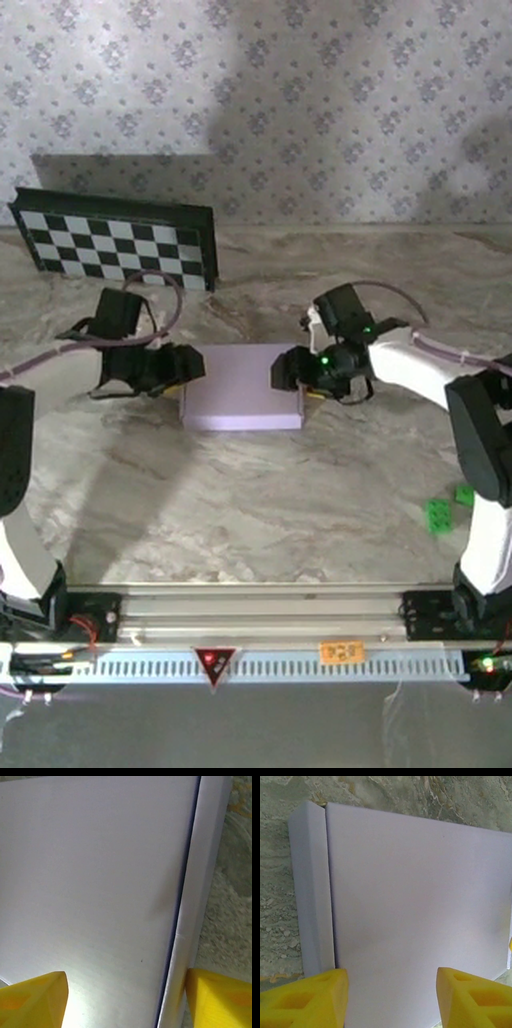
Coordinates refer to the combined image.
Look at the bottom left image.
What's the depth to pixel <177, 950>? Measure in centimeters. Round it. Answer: roughly 8 centimeters
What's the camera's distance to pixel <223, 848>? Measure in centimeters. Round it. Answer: roughly 10 centimeters
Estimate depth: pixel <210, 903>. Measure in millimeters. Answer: roughly 109 millimeters
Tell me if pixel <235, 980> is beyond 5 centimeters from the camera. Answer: yes
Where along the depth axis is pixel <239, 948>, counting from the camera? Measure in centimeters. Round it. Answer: roughly 10 centimeters
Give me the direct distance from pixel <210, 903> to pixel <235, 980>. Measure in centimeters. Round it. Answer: roughly 4 centimeters
